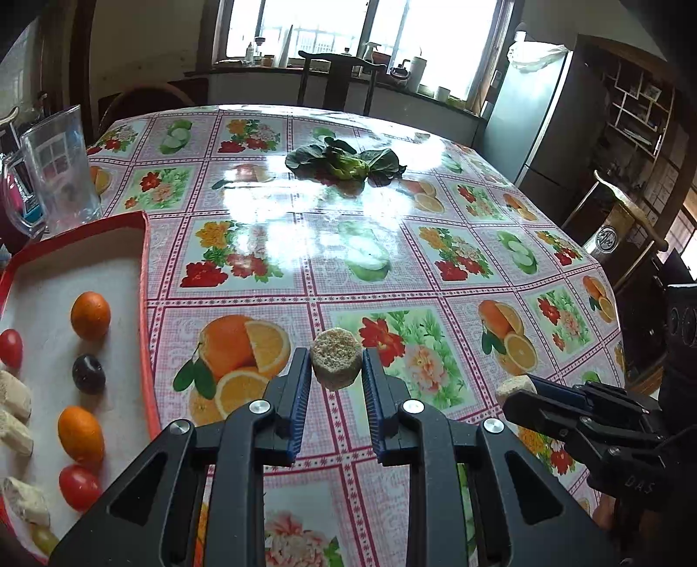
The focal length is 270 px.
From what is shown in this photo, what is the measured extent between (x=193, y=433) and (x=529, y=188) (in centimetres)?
167.8

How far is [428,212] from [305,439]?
32.4cm

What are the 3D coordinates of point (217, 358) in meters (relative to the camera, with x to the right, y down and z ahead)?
(-0.080, 0.049, 0.165)

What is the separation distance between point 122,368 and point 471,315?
30.1 centimetres

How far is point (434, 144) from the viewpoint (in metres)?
0.50

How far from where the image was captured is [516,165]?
3.814 feet

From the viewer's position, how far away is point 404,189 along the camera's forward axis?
0.38 metres

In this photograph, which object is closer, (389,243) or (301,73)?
(389,243)

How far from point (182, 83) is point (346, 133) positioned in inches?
54.80

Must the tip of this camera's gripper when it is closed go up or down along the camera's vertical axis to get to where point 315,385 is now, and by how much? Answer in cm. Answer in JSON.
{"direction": "down", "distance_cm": 3.1}

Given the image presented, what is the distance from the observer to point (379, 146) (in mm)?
435

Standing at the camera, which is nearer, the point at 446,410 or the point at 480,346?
the point at 446,410

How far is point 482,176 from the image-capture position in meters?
0.47

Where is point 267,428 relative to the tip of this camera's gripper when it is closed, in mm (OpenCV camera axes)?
(-21, 10, -56)

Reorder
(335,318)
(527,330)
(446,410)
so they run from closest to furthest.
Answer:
1. (446,410)
2. (335,318)
3. (527,330)

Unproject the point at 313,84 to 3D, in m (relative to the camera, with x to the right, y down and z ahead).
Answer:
(-0.114, -1.087, 1.149)

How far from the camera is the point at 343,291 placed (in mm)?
228

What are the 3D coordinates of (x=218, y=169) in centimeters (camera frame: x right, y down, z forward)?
(-15.9, -15.9, 31.8)

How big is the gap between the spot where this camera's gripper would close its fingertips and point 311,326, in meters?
0.07

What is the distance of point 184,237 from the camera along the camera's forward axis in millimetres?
234

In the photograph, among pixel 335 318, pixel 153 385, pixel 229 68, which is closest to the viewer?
pixel 153 385

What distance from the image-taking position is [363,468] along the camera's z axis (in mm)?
135

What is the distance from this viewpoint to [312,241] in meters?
0.26

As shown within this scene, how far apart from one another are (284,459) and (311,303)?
150mm

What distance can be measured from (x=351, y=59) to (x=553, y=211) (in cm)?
146.8

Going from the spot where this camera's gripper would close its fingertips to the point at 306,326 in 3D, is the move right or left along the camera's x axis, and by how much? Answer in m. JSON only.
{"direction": "left", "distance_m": 0.021}
